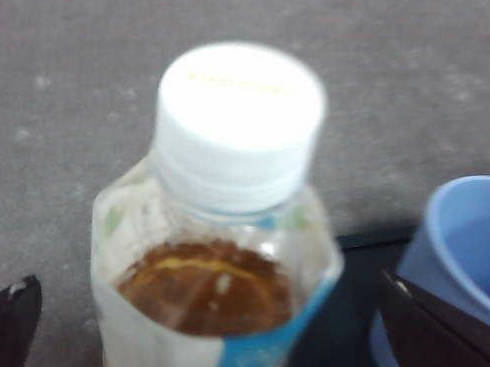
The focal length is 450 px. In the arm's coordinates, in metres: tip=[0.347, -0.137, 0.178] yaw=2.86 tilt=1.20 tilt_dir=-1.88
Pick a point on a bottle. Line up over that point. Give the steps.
Bottle: at (213, 268)
Spot straight below the gripper: (214, 286)
Offset right in the image ≈ 0.000 m
Offset up in the image ≈ 0.003 m
Image right, in the arm's axes = (cos(yaw), sin(yaw)) = (cos(2.86), sin(2.86)) = (-0.961, 0.278)
Image up, in the arm's axes = (-sin(yaw), cos(yaw)) = (-0.278, -0.961)
Move = offset right · image right + offset up · image up = 0.000 · (-0.961, 0.278) + 0.003 · (-0.278, -0.961) = (-0.001, -0.003) m
Target = tip + move = (0.347, -0.137) + (-0.001, -0.003) = (0.346, -0.140) m
Length of the move = √((-0.001)² + (-0.003)²) = 0.003 m
Lined up before moving (within 0.02 m)? 0.003 < 0.02, so yes
